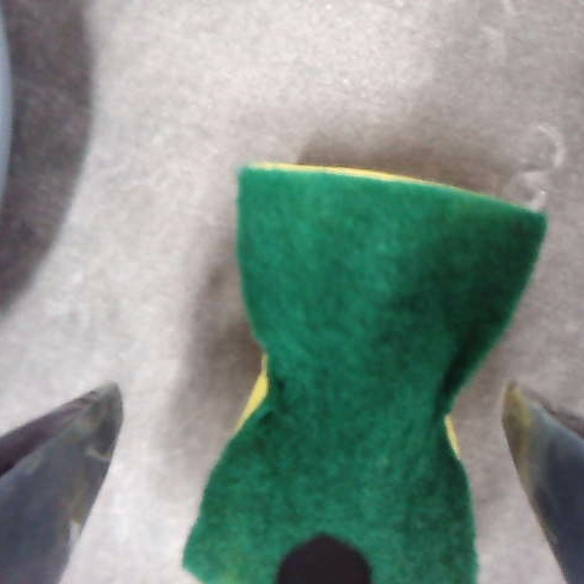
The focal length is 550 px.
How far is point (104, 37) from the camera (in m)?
0.16
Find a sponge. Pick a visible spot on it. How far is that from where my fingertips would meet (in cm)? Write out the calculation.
Where the fingertips would meet: at (314, 396), depth ≈ 13.4 cm
Sponge: at (385, 280), depth ≈ 11.7 cm
Ahead = object depth − fingertip depth = 11.7 − 13.4 = -1.7 cm
Right of the fingertips ≈ 1.5 cm
Down from the fingertips ≈ -2.8 cm
Straight-line distance = √(ahead² + right² + down²) = √((-1.7)² + 1.5² + (-2.8)²) = 3.6 cm
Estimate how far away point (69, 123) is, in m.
0.16
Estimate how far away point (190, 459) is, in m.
0.16
